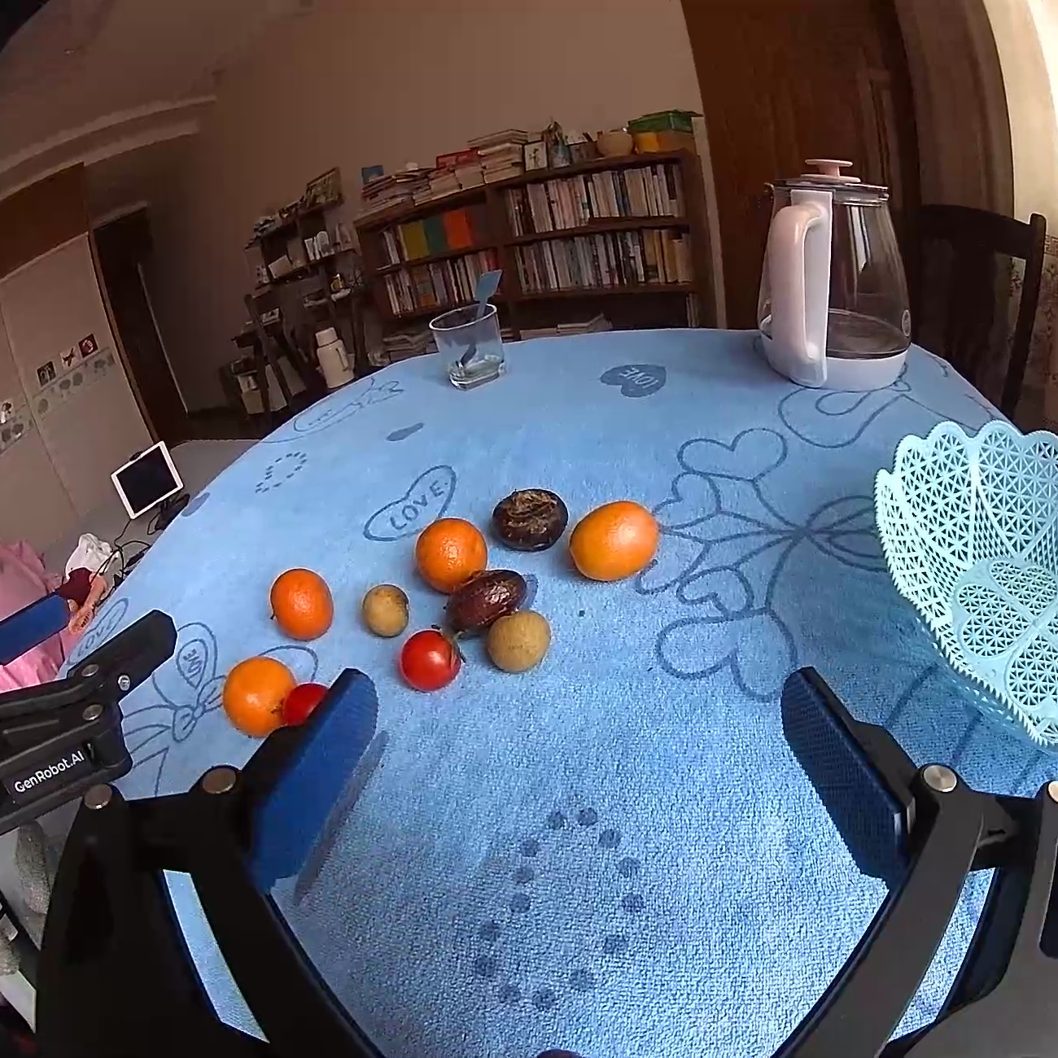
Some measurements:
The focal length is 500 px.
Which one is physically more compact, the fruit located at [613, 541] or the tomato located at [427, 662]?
tomato
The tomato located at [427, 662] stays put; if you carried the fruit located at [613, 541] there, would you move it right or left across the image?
left
